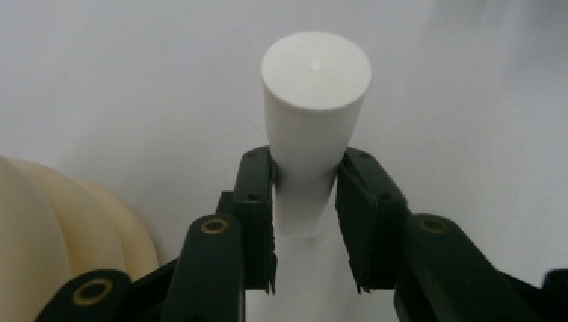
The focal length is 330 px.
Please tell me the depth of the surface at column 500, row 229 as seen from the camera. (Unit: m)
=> The z-distance from the camera to the surface at column 500, row 229 is 0.165 metres.
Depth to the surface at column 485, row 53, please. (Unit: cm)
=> Seen from the camera, the surface at column 485, row 53 lies at a depth of 19.1 centimetres.
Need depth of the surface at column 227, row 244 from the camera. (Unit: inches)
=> The surface at column 227, row 244 lies at roughly 2.6 inches from the camera.
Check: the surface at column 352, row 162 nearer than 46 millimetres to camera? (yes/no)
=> No.
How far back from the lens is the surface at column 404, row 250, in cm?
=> The depth of the surface at column 404, row 250 is 7.2 centimetres.
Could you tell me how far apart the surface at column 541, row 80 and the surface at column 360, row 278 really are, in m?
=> The straight-line distance between the surface at column 541, row 80 and the surface at column 360, row 278 is 0.179 metres.
